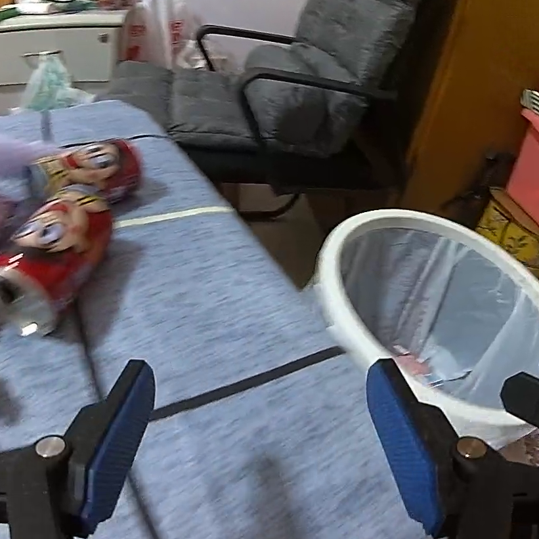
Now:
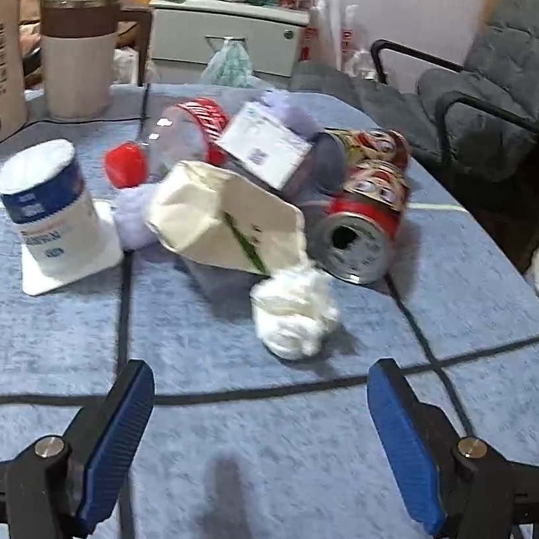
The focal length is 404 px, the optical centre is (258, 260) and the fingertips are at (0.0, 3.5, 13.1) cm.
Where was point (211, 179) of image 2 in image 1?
out of view
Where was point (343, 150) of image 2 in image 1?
[45, 180]
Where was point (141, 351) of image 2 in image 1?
out of view
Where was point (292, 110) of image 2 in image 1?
out of view
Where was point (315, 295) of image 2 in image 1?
out of view
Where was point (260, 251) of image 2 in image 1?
out of view
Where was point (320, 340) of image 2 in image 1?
out of view
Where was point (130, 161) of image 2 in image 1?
out of view
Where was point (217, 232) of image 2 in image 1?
out of view
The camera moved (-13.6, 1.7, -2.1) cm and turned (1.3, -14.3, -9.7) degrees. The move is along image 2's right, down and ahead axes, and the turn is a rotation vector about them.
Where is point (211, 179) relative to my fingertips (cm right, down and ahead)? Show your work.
Same point in image 1: out of view, so can't triangulate
Estimated depth ≈ 18.6 cm
Right of the camera = (x − centre x) × depth / focal length = (211 − 258) × 18.6 / 404 = -2.2 cm
Down from the camera = (y − centre y) × depth / focal length = (179 − 260) × 18.6 / 404 = -3.7 cm
Offset = (right, down, depth) − fingertips = (-2.2, -3.7, 18.6) − (0.0, 3.5, 13.1) = (-2.2, -7.2, 5.5) cm
Between the fingers? no
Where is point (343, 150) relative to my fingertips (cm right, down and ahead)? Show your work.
Same point in image 1: (45, 180)
Lens distortion: too large to triangulate
Estimated depth ≈ 29.5 cm
Right of the camera ≈ 6.4 cm
Down from the camera ≈ -8.4 cm
Offset = (right, down, depth) − fingertips = (6.4, -8.4, 29.5) − (0.0, 3.5, 13.1) = (6.4, -11.9, 16.4) cm
Between the fingers? no
